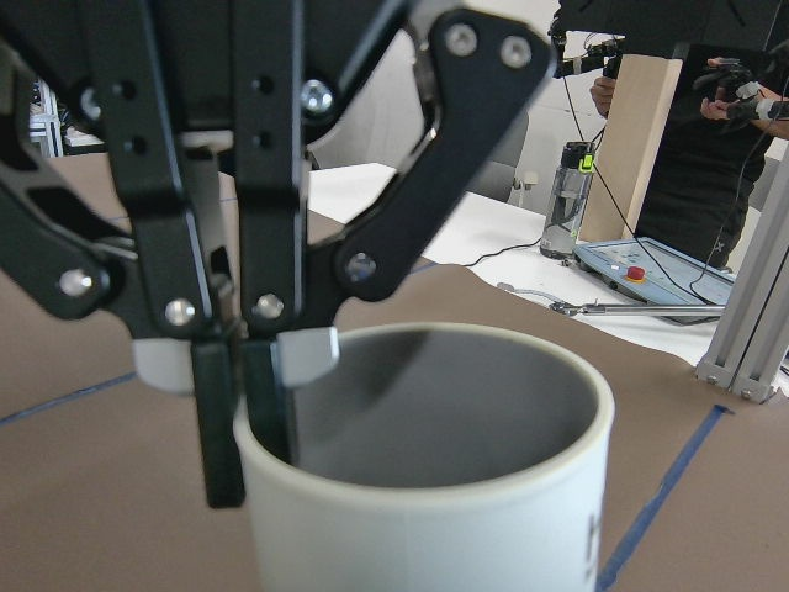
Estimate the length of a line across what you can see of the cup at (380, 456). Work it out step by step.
Physical size: about 7.2 cm
Edges: (242, 456), (607, 456)
Apparent size = 607 - 242 = 365 px
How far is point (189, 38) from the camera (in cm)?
10.2
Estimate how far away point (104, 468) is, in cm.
41.3
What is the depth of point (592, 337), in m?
0.665
